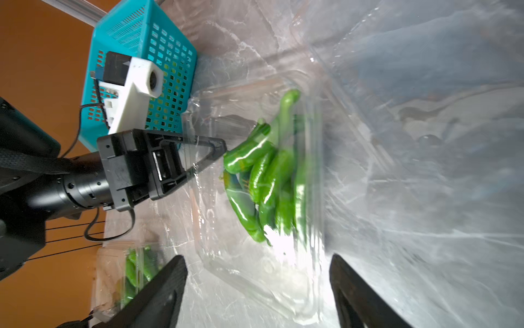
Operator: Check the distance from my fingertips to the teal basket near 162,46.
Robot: 32.0cm.
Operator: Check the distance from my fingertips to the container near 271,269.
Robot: 14.5cm.
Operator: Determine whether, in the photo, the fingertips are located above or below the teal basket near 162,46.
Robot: Below.
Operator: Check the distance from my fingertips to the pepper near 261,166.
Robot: 8.9cm.
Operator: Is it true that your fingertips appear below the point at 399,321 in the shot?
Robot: No.
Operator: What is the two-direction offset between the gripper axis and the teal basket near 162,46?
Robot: 14.7cm to the left, 10.8cm up.
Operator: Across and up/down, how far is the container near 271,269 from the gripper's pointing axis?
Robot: 1.7cm to the right, 12.0cm down.
